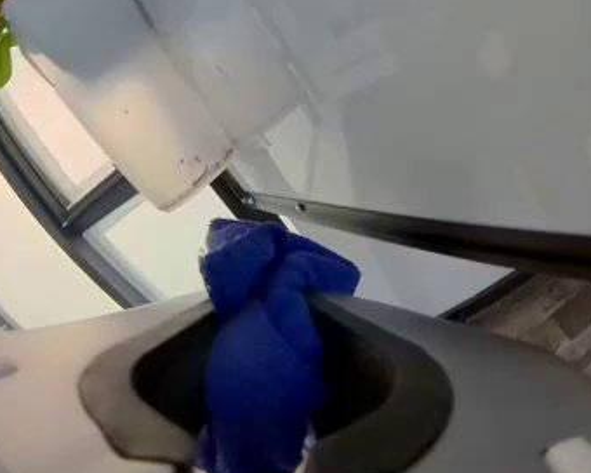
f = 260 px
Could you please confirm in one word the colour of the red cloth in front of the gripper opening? Blue
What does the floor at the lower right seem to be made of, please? Wood or wood-look planks
Give me the range from the camera to the spot located at column 129, row 91. Roughly 11.1 centimeters from the viewpoint.
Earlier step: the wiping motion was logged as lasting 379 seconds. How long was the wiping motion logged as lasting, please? 379 seconds
Which has the larger depth value, the spot at column 86, row 190 or the blue cloth located at column 270, row 299? It would be the spot at column 86, row 190.
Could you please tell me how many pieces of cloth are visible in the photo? One
